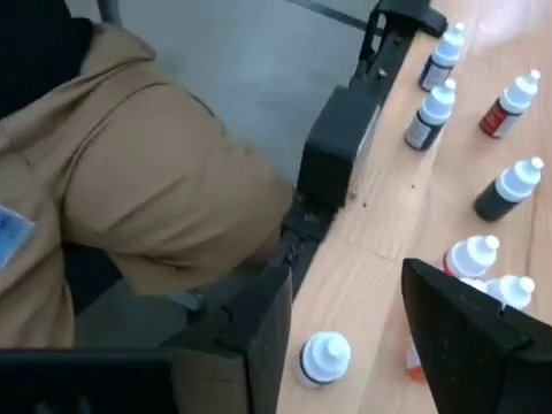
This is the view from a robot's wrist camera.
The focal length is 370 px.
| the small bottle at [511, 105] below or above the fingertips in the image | above |
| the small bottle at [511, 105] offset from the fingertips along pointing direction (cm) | 15.0 |
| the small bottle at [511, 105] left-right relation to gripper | right |
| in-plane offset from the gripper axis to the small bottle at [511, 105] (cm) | 11.6 right / 3.4 up |
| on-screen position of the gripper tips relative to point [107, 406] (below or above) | above |
